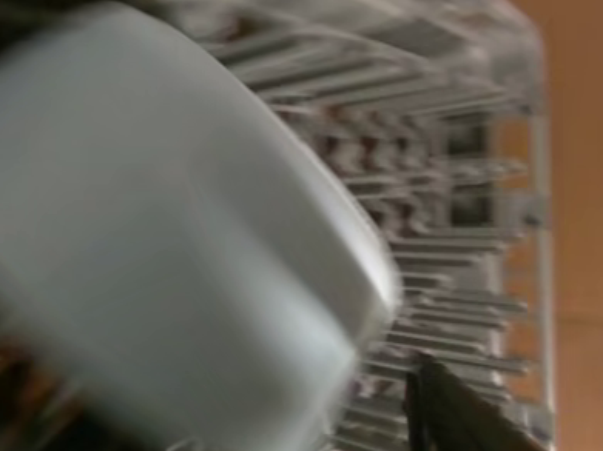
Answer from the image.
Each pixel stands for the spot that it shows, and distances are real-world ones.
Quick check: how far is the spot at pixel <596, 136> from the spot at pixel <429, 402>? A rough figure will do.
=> About 54cm, straight-line.
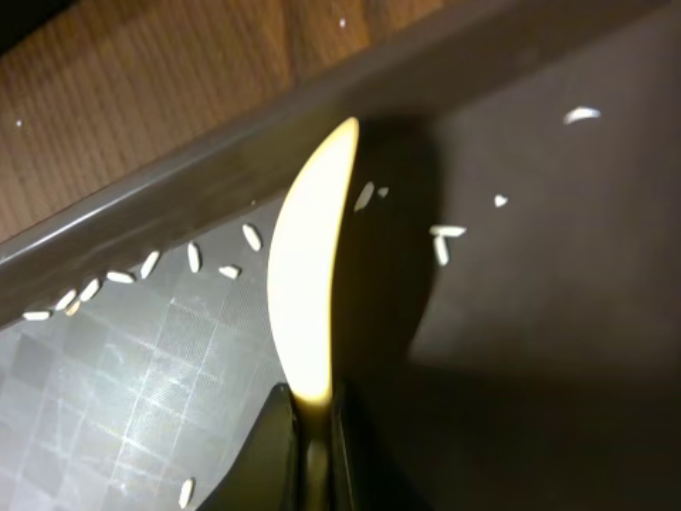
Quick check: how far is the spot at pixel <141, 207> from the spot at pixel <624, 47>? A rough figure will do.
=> About 10cm, straight-line.
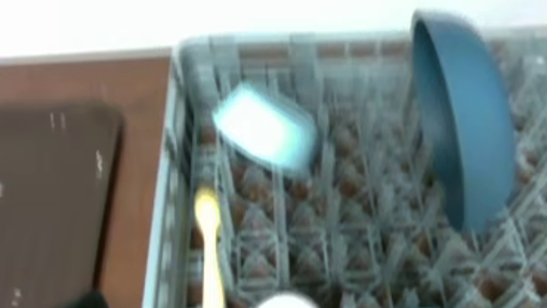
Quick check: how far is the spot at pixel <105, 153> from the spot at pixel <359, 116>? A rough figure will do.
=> About 31cm, straight-line.
